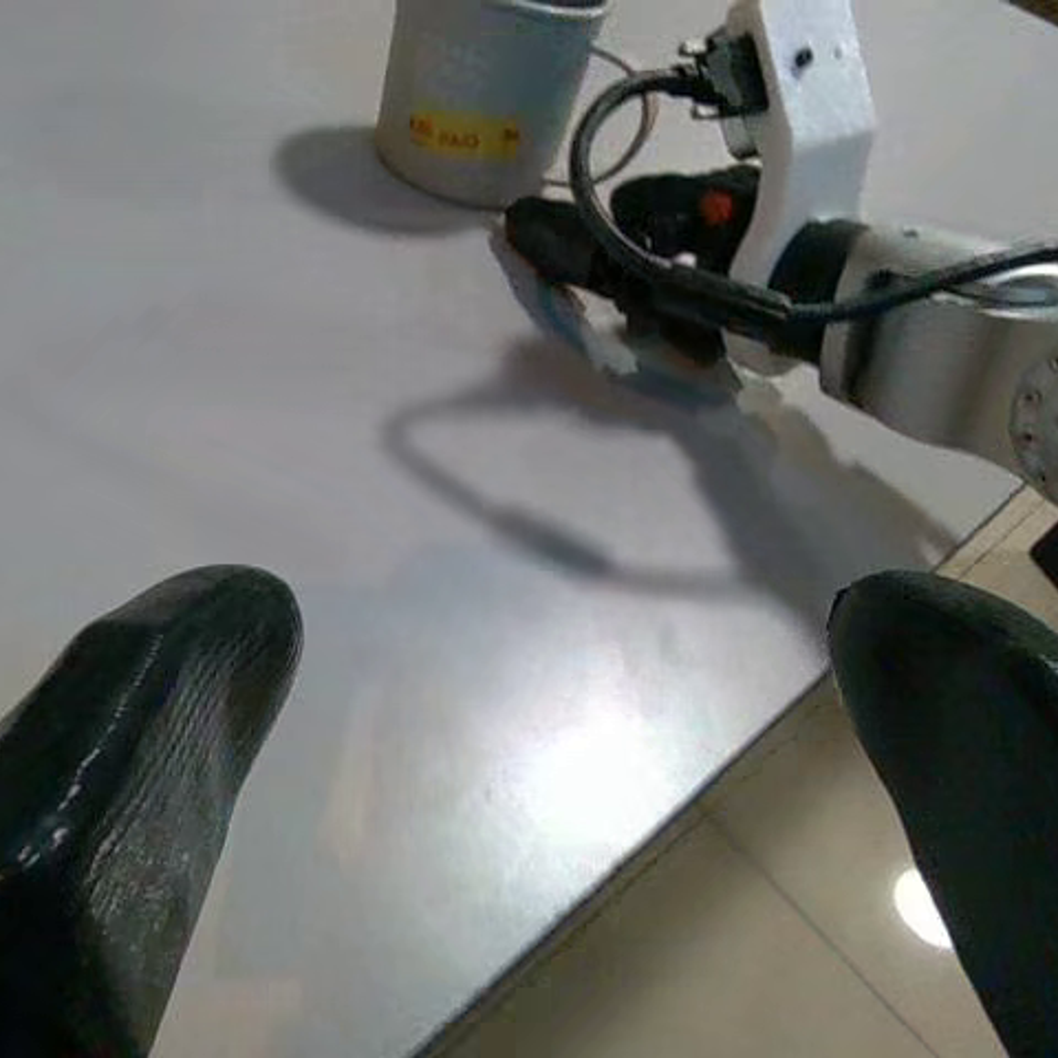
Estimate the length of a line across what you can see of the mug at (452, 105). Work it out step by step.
Actual span ≈ 7.3 cm
Edges: (380, 105), (574, 105)
Apparent span = 574 - 380 = 194 px
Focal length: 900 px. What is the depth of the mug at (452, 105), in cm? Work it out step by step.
Depth = focal length × actual span / apparent span = 900 × 7.3 / 194 = 33.9 cm
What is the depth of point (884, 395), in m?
0.261
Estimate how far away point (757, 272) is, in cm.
27.6
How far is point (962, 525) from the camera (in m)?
0.296
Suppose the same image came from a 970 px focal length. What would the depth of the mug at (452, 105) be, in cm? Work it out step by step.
Depth = focal length × actual span / apparent span = 970 × 7.3 / 194 = 36.5 cm
